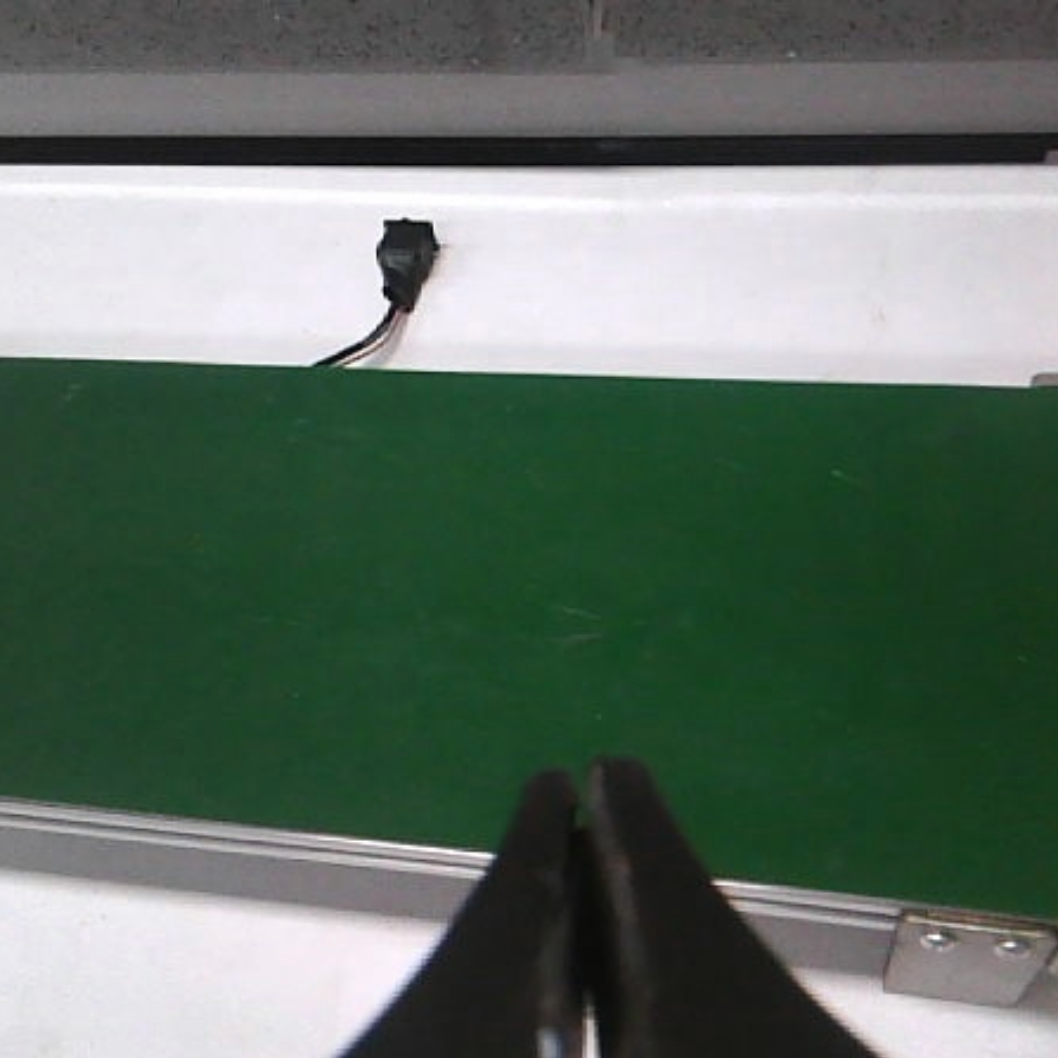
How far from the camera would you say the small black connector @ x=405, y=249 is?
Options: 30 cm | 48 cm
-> 48 cm
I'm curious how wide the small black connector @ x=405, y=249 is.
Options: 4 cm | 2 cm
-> 2 cm
